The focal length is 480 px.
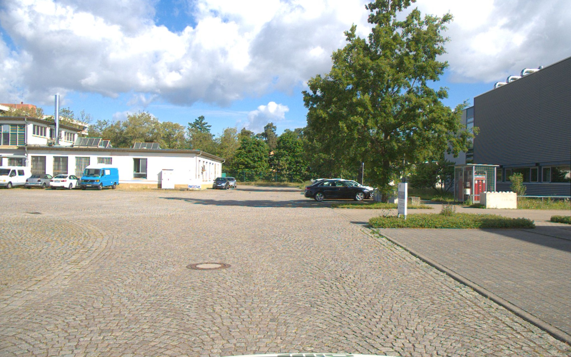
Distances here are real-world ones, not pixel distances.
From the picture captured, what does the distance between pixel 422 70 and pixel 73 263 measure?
19.8 m

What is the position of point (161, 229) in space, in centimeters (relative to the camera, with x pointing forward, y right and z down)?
(1487, -397, 160)

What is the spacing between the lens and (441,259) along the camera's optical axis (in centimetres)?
923

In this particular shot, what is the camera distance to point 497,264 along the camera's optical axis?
8860 millimetres

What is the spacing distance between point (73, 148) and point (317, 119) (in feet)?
123

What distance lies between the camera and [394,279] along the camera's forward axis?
24.9 ft

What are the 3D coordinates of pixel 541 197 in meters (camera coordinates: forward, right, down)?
(27.58, 14.42, 1.23)

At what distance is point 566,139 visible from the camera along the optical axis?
97.8 ft

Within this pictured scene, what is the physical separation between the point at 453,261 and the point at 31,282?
723cm

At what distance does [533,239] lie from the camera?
12349 mm

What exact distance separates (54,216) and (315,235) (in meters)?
13.1

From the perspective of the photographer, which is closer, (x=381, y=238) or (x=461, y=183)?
(x=381, y=238)

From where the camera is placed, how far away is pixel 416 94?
25.6 metres

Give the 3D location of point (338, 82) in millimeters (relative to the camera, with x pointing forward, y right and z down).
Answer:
(25312, 2563, -4652)

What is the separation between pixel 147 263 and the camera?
8944 millimetres

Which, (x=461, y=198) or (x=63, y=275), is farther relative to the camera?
(x=461, y=198)

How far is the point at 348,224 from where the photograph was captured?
16.5 metres

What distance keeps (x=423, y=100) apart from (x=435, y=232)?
1073cm

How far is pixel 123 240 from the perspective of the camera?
1225 cm

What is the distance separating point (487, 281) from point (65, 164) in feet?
178

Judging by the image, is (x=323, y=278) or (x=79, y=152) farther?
(x=79, y=152)

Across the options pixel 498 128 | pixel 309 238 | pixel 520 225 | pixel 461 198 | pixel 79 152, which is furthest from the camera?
pixel 79 152

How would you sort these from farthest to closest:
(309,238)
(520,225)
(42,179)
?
(42,179), (520,225), (309,238)
